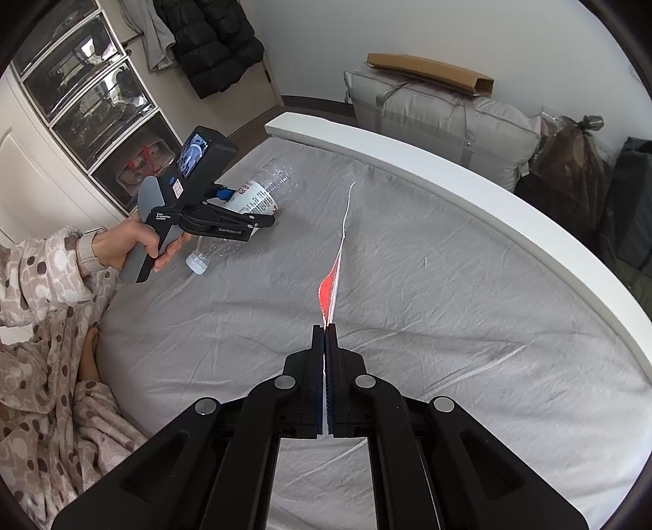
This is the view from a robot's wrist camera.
range delta the point at (185, 129) minus the point at (224, 438) (m):
1.124
dist the point at (224, 438) to the point at (264, 305) (m):
0.240
the point at (177, 260) camera distance (m):
0.377
the point at (264, 305) depth value (m):
0.298
3D distance between the point at (281, 217) and the point at (177, 260) (m):
0.196
